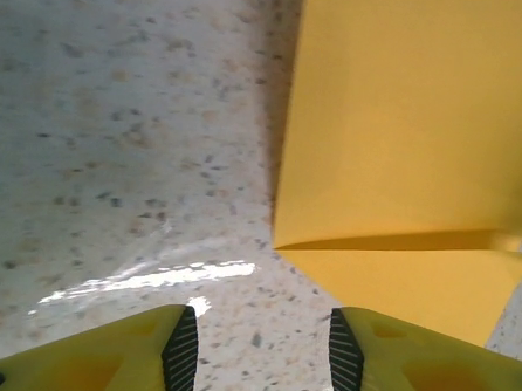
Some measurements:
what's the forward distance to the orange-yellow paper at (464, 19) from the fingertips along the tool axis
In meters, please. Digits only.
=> 0.061
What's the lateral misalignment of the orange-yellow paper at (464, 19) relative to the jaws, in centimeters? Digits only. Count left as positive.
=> -5.4
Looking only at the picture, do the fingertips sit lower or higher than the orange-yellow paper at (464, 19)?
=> lower
